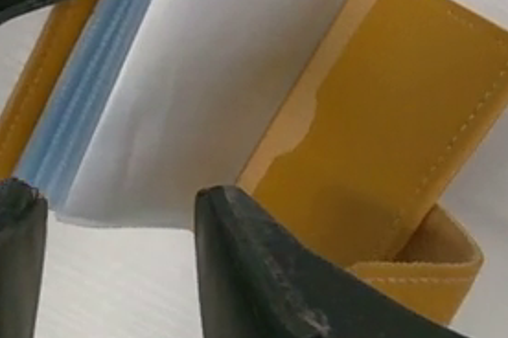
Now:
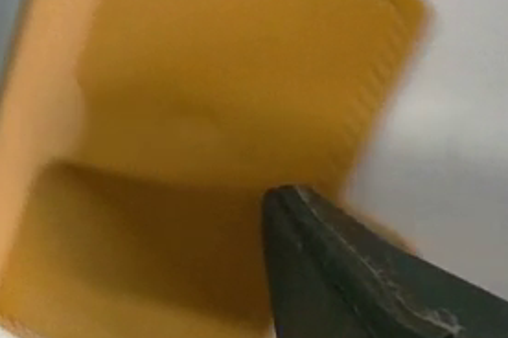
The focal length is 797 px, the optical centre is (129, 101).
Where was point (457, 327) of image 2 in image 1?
on the gripper
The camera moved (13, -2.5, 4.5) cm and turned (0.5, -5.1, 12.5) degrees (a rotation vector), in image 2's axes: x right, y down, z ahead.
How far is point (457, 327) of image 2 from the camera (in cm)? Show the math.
In image 1: it moves with the camera, so can't triangulate
Depth by eye ~ 7.9 cm
